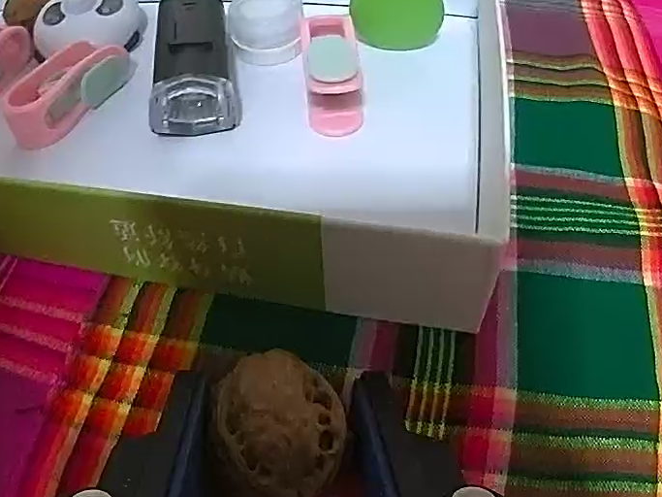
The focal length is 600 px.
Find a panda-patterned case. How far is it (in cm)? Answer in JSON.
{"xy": [90, 21], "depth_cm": 21.6}
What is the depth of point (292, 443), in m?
0.100
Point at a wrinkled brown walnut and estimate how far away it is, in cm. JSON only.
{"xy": [276, 441], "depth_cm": 10.0}
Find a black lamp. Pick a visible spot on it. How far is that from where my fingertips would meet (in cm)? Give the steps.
Where the fingertips would meet: pixel (278, 404), depth ≈ 12.9 cm
Black lamp: pixel (194, 65), depth ≈ 17.9 cm
Forward = object depth - fingertip depth = 17.9 - 12.9 = 5.0 cm
Right of the fingertips ≈ -2.6 cm
Down from the fingertips ≈ -9.1 cm
Straight-line distance = √(forward² + right² + down²) = √(5.0² + (-2.6)² + (-9.1)²) = 10.7 cm
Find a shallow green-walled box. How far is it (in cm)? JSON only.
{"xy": [182, 249], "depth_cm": 13.7}
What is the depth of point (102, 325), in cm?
14.8
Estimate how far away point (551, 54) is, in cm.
20.3
